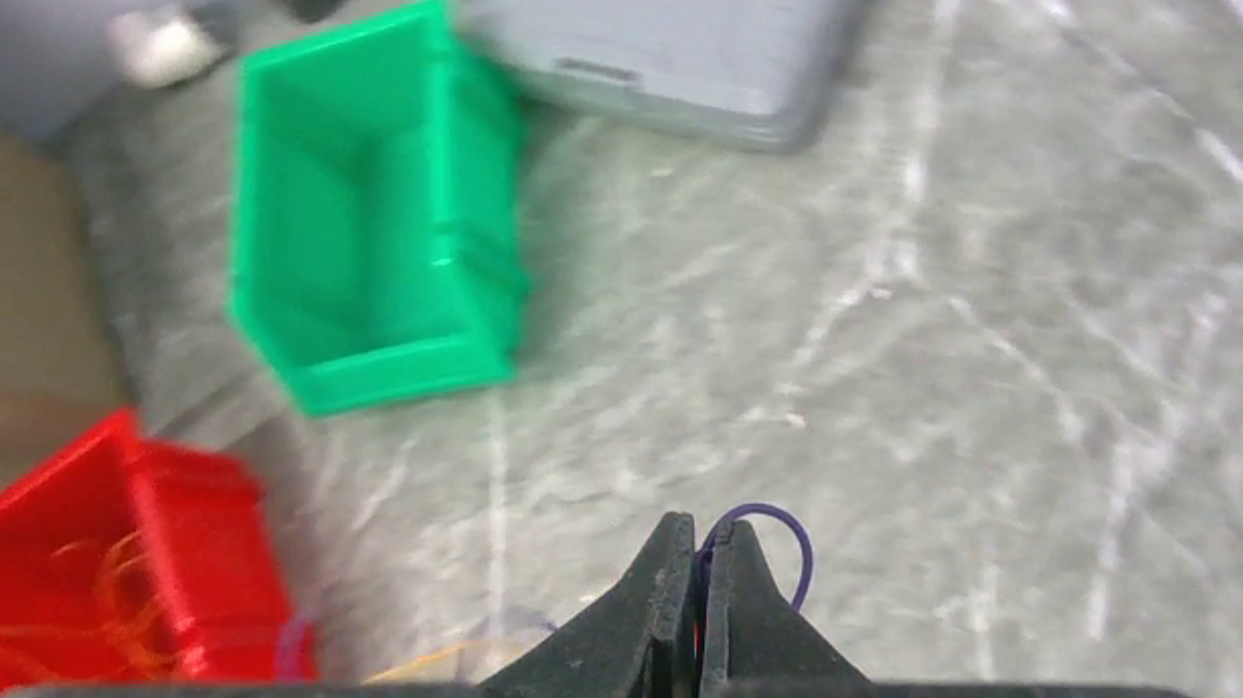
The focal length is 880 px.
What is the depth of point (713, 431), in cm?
41.9
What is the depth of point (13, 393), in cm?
44.2
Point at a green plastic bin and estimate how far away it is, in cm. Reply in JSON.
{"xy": [375, 272], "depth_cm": 48.9}
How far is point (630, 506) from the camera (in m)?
0.422
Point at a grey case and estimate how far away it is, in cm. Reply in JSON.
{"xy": [673, 35], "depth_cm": 41.5}
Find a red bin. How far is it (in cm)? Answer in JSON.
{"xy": [120, 585], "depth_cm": 46.2}
